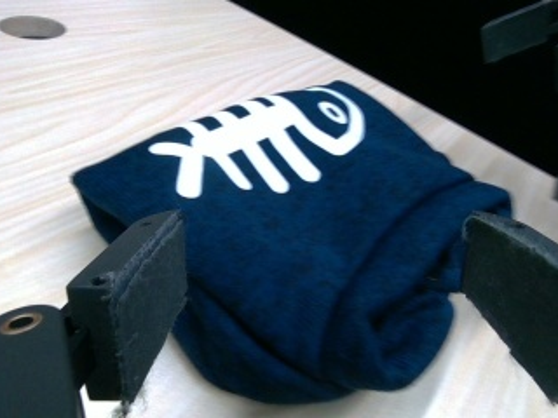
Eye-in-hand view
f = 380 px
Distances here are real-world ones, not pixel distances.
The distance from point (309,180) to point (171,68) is 20.4 cm.
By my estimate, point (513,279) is 7.8 cm from the camera.
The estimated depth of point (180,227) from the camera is 9.3 cm.
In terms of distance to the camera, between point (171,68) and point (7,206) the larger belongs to point (171,68).
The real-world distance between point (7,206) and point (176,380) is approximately 12.7 cm.
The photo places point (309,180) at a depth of 19.9 cm.
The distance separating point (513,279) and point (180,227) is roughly 7.6 cm.
